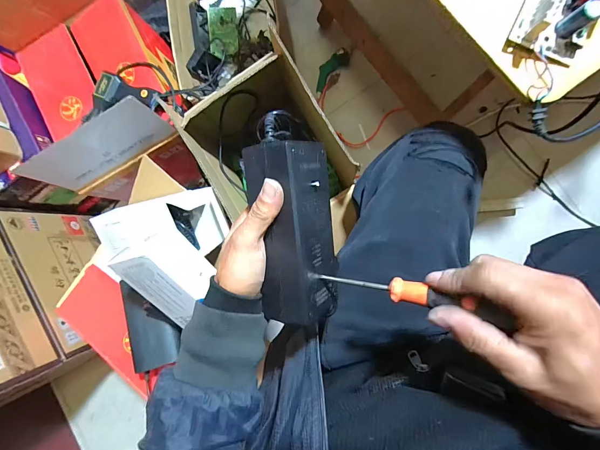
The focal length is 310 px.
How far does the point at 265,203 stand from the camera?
27.4 centimetres

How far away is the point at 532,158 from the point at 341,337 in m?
0.73

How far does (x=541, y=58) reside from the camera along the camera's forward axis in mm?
300

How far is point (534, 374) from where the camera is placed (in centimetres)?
19.9

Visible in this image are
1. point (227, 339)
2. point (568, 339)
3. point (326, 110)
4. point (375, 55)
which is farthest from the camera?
point (326, 110)

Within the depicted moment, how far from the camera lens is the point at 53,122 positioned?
72.1 cm

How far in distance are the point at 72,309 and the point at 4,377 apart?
16.6cm

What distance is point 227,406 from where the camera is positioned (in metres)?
0.28

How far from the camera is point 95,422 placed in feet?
3.10

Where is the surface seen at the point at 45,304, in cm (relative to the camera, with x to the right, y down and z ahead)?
(-56.6, 17.6, 69.3)

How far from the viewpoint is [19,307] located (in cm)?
64.5

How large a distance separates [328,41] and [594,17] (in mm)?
752

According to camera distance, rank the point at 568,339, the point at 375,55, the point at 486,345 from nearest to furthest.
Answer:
the point at 568,339 < the point at 486,345 < the point at 375,55

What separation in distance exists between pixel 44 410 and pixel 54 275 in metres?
0.53

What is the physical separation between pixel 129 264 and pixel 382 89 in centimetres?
75.8

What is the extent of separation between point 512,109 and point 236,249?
0.88 meters

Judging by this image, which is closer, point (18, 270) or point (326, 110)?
point (18, 270)

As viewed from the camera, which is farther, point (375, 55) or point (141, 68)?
point (375, 55)

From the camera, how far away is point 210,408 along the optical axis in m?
0.27

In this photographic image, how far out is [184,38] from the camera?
798 millimetres

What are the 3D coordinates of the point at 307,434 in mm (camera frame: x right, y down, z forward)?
(6, 173, 258)

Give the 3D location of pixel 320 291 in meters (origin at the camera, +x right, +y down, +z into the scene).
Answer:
(0.020, 0.067, 0.315)

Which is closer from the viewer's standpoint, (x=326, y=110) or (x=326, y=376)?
(x=326, y=376)
